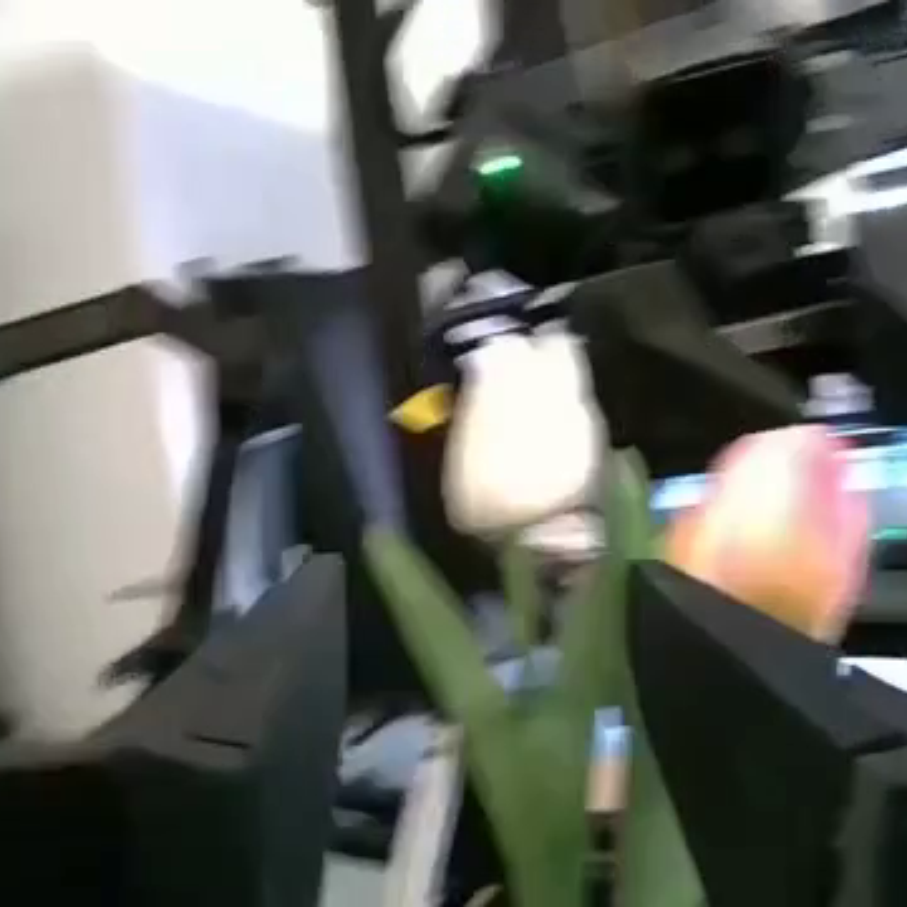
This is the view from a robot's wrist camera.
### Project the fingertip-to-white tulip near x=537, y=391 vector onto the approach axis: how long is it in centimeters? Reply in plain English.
The gripper's remaining advance to be level with the white tulip near x=537, y=391 is 10.8 centimeters.

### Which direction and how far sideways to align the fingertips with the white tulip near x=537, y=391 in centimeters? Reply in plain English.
Lining my fingers up with the white tulip near x=537, y=391 takes a sideways move of 1.5 centimeters right.

